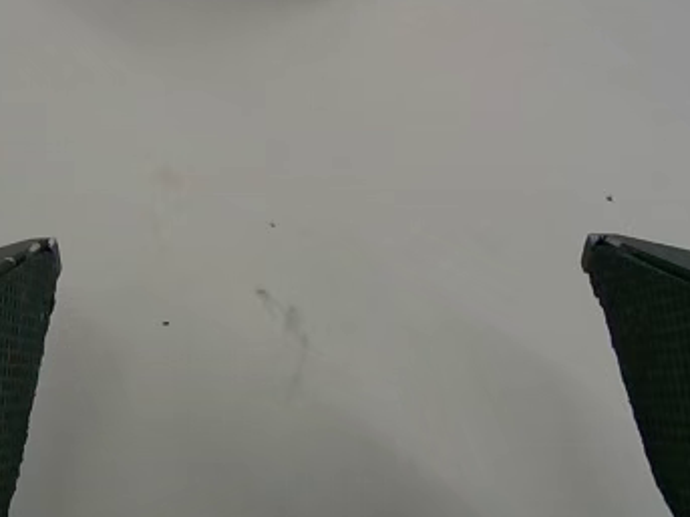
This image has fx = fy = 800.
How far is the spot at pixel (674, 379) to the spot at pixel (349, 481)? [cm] 5.2
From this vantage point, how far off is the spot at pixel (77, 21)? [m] 0.189
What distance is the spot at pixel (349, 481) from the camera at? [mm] 122
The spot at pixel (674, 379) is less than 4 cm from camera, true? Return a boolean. false
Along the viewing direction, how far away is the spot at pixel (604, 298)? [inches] 4.1
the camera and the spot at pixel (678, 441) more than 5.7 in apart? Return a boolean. false
